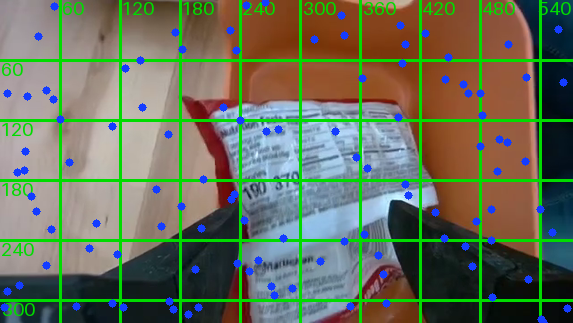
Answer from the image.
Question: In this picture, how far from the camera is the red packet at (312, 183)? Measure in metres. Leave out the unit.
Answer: 0.124

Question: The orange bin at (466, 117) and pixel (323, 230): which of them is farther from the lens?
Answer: orange bin at (466, 117)

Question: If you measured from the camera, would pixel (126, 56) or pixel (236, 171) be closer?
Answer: pixel (236, 171)

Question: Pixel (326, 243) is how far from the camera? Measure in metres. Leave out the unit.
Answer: 0.125

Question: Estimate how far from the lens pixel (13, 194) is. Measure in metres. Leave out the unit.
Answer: 0.158

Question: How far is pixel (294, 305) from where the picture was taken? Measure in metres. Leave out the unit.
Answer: 0.120

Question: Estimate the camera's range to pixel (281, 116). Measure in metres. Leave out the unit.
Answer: 0.127

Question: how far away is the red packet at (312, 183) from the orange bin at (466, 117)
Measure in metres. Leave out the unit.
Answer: 0.093

